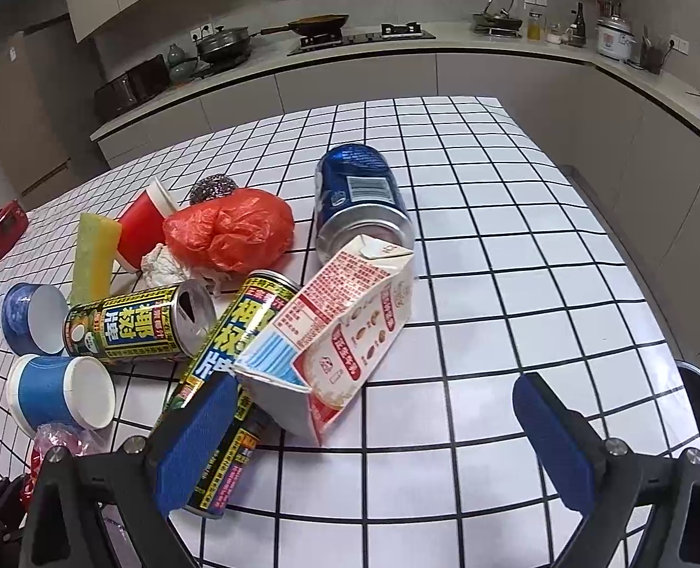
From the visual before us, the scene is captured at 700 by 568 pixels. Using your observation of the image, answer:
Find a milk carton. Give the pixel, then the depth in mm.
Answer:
(338, 333), 154 mm

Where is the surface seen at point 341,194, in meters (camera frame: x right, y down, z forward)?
(-0.006, -0.056, 0.204)

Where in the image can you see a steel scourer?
(212, 189)

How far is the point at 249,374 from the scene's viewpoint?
0.416ft

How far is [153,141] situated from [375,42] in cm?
134.0

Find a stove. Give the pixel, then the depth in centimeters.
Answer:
[361, 38], 132.9 centimeters

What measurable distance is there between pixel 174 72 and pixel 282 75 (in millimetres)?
906

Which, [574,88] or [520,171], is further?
[574,88]

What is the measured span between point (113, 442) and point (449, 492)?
0.735 ft

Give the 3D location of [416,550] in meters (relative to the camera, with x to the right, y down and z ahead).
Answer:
(0.029, 0.128, 0.118)

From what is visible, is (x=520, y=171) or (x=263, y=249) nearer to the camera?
(x=263, y=249)

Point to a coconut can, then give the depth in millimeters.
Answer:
[235,328], 164 millimeters

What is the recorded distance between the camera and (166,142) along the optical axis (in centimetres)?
156.8

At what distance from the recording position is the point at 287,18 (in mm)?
1485

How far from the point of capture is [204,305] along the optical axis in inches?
8.68

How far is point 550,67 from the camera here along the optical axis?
3.767 feet

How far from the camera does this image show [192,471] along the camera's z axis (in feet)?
0.250

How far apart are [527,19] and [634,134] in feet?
3.150

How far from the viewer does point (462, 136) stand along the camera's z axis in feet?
1.173

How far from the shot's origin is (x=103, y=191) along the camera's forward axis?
481 mm

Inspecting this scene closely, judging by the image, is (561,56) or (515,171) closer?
(515,171)
